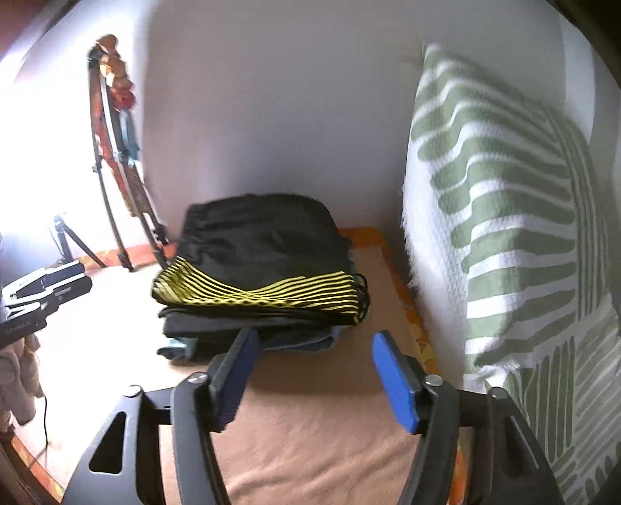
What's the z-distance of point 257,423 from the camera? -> 23.3 cm
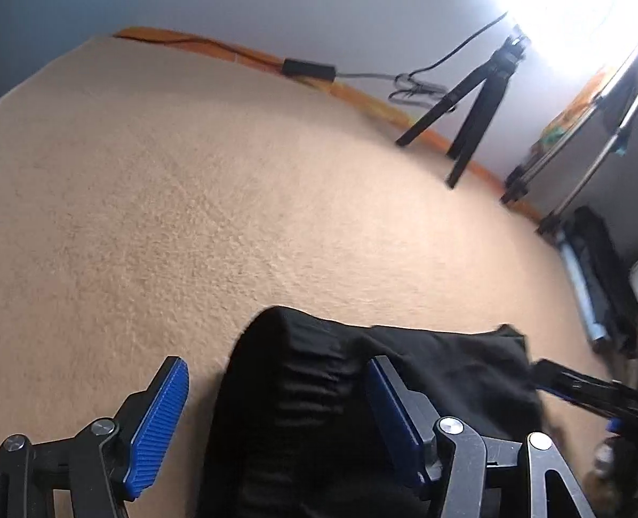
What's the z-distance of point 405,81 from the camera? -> 34.6 cm
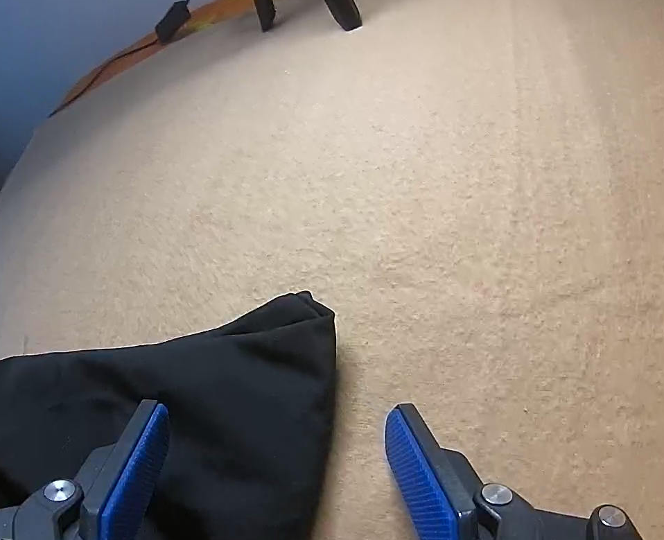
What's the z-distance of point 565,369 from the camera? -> 11.1 cm
